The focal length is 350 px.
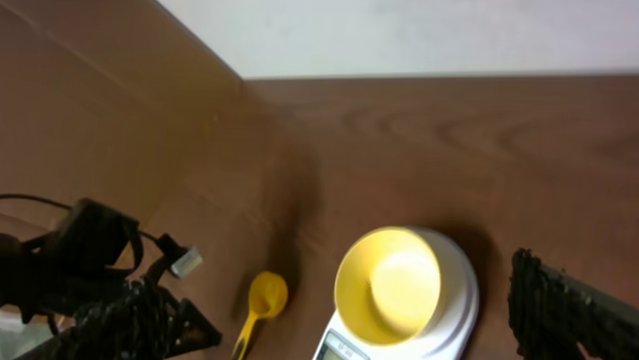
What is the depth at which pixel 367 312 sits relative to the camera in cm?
39.0

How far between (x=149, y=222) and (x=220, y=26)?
546 mm

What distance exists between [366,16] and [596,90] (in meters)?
0.321

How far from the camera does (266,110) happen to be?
86.6 centimetres

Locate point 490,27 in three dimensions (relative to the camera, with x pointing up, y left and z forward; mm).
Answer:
(194, -217, 433)

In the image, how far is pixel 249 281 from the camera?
0.601m

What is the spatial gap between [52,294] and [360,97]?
0.545m

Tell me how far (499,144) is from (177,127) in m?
0.815

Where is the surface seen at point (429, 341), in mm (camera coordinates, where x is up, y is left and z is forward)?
(-160, -109, 346)

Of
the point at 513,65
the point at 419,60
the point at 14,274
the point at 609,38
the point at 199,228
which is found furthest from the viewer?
the point at 199,228

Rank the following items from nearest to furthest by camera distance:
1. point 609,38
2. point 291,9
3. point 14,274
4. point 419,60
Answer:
point 14,274 < point 609,38 < point 419,60 < point 291,9

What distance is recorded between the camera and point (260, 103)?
907 millimetres

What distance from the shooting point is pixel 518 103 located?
456 millimetres

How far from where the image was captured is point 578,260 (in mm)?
335

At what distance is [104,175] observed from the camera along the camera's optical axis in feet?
2.854

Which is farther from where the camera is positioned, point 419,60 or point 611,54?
point 419,60

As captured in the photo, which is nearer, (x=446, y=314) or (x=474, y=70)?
(x=446, y=314)

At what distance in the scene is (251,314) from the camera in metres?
0.517

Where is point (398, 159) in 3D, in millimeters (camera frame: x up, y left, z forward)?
(31, -122, 534)

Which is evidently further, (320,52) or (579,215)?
(320,52)

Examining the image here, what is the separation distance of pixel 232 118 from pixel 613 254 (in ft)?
2.805

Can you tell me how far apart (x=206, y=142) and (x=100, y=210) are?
60.6 centimetres

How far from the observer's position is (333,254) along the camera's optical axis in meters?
0.521
